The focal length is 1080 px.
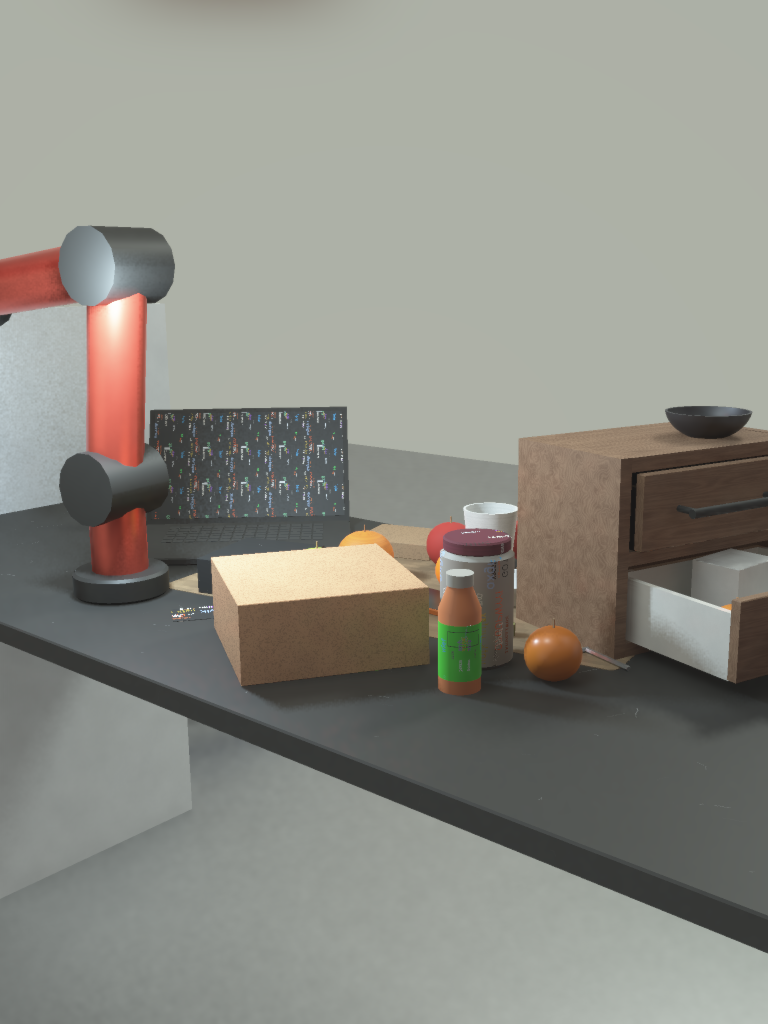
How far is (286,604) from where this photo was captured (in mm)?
1177

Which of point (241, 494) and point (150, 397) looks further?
point (150, 397)

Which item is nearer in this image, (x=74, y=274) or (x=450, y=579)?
(x=450, y=579)

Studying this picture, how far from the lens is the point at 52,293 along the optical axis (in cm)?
147.1

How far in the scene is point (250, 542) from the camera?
160.7 centimetres

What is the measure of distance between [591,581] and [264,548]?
0.516 m

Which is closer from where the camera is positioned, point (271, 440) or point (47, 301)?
point (47, 301)

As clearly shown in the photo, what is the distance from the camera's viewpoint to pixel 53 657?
1.339 metres

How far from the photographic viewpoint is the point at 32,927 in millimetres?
2071

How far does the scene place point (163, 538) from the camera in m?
1.794

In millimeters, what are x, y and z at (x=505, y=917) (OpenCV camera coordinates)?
(234, 780, 2085)

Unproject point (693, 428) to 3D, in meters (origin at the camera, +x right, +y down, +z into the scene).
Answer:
(0.376, -0.102, 1.319)

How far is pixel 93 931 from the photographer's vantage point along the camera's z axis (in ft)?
6.747

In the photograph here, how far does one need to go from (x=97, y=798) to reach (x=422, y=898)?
72.4cm

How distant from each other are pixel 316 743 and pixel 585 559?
413 mm

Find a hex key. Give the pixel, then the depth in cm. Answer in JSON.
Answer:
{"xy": [606, 658], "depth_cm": 124.1}

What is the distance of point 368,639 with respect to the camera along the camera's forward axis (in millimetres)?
1214

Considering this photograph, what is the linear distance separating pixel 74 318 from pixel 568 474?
1.221 meters

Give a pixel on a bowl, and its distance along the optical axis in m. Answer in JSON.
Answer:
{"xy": [708, 423], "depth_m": 1.306}
